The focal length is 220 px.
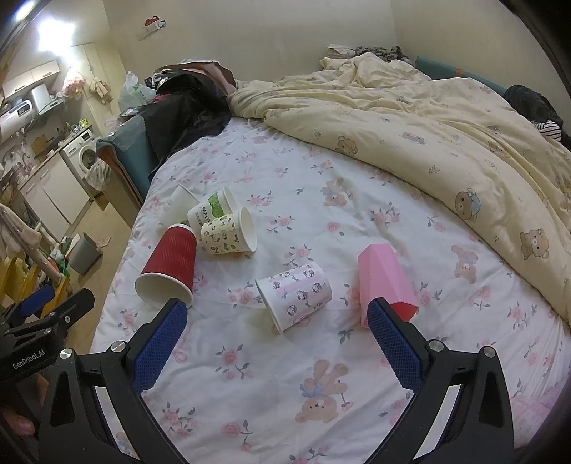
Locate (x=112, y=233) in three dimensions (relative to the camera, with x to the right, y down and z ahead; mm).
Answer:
(-1268, -30, 1362)

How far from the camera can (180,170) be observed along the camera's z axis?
575 mm

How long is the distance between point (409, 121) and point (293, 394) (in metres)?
0.614

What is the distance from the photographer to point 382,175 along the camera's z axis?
0.404 metres

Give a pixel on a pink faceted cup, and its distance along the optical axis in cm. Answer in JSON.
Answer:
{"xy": [384, 282], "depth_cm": 21.9}

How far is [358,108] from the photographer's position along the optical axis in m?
0.584

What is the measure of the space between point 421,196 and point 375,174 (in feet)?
0.357

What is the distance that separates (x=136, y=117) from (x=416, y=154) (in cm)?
76.6

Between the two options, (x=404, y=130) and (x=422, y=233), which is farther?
(x=404, y=130)

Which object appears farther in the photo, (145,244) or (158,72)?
(158,72)

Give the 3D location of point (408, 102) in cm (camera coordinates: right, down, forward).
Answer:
(46.4, -47.3, 55.9)

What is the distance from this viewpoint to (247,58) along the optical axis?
3.688 ft

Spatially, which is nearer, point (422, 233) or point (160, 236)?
point (422, 233)

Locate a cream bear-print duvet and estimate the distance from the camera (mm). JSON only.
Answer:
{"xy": [446, 129], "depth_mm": 386}

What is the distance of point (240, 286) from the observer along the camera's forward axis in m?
0.313

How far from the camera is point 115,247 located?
123.6 centimetres

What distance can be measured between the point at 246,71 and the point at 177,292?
4.963 ft

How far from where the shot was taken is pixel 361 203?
1.223 feet

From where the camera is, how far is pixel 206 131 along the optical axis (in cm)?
79.5

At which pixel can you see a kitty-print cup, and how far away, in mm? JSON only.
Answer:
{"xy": [294, 294], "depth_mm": 226}
